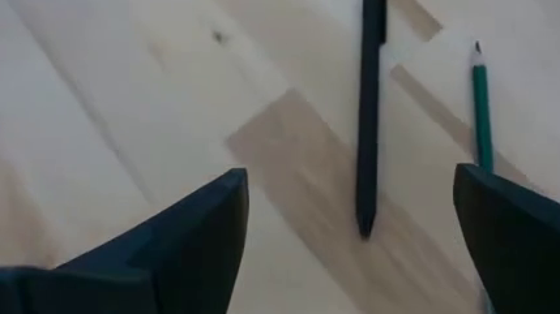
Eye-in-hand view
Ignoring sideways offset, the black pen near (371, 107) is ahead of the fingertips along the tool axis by 0.11 meters.
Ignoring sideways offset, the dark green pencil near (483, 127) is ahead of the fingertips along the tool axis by 0.10 meters.
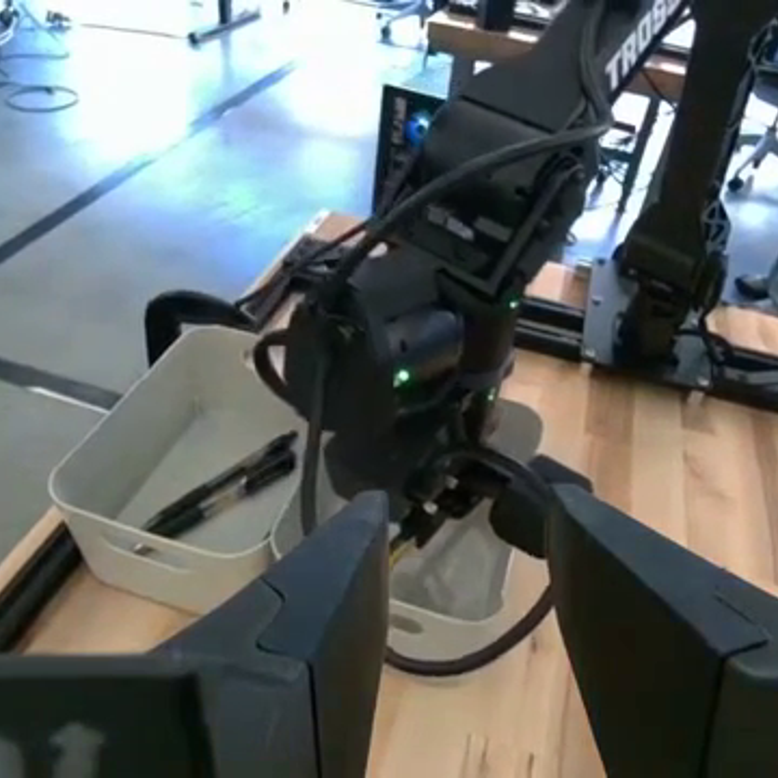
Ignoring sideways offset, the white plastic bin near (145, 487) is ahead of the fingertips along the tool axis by 0.36 meters.
